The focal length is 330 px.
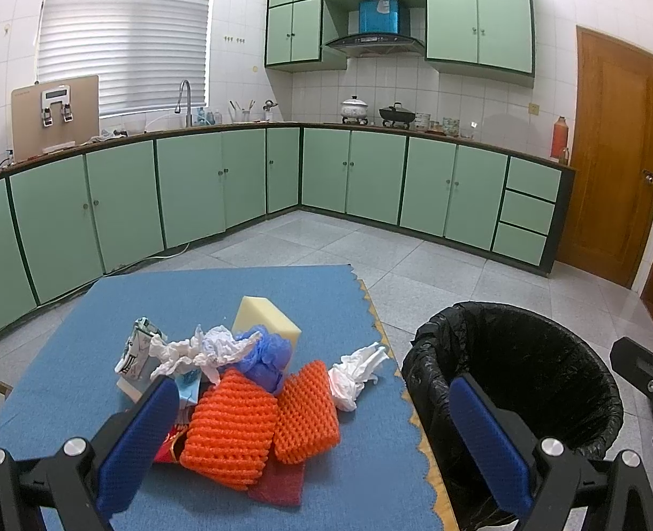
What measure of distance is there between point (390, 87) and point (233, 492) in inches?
119.07

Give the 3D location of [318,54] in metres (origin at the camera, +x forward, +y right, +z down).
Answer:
(2.389, -0.051, -1.794)

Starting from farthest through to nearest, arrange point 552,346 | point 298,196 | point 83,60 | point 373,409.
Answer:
point 298,196 → point 83,60 → point 552,346 → point 373,409

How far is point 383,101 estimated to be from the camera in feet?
8.753

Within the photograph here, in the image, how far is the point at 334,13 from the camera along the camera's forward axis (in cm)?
233.0

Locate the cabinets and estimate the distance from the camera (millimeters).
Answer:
[217,184], 2057 millimeters

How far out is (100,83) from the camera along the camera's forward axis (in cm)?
155.1

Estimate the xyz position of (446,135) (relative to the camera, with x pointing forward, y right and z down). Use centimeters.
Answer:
(211.9, 85.8, -93.8)

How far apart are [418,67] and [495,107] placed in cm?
74.3

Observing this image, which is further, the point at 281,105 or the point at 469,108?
the point at 281,105

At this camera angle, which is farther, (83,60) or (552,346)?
(83,60)

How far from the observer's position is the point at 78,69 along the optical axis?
1371mm

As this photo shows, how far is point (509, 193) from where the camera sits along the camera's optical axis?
189.7 centimetres

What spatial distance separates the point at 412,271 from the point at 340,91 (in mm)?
1997

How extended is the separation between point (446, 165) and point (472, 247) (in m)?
0.601

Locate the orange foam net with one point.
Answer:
[230,427]

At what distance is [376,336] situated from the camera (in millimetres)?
467

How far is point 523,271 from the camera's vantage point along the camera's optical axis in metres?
1.977

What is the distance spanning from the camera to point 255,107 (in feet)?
9.066

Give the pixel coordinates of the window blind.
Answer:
(126, 34)
